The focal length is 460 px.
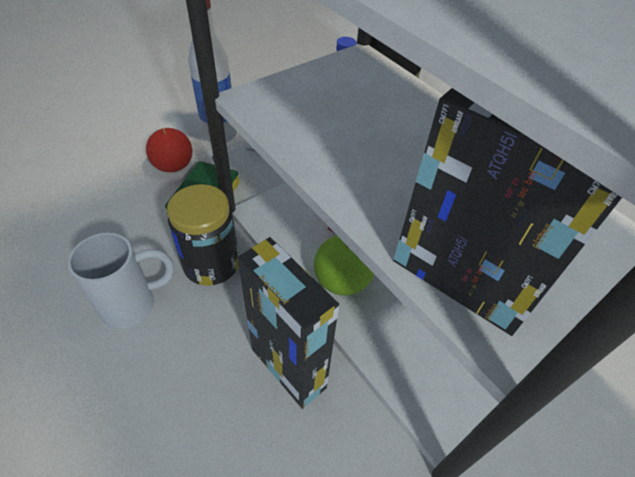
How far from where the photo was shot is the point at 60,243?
629mm

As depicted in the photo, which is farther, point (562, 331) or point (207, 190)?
point (207, 190)

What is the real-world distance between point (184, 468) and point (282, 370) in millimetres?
136

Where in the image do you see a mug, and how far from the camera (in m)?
(121, 288), 0.498 m

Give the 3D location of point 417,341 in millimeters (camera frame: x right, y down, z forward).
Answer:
(119, 122, 542)

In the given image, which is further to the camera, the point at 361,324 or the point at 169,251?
the point at 169,251

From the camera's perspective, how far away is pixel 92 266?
532mm

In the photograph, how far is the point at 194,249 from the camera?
1.738ft

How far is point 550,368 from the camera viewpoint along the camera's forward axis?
25.0 centimetres

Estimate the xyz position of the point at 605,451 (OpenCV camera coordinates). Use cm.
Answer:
(30.5, 22.6, 48.4)

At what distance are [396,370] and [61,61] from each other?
88.9cm

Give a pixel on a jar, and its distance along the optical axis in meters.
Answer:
[203,233], 0.515 meters

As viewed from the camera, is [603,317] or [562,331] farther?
[562,331]

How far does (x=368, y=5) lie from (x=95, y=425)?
1.561 ft

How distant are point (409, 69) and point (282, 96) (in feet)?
0.70

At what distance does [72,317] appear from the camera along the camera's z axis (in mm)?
557

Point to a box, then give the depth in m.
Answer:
[288,320], 0.378 m

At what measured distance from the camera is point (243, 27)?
3.411 feet

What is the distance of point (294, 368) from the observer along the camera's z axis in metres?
0.44

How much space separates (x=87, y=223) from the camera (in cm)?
65.4
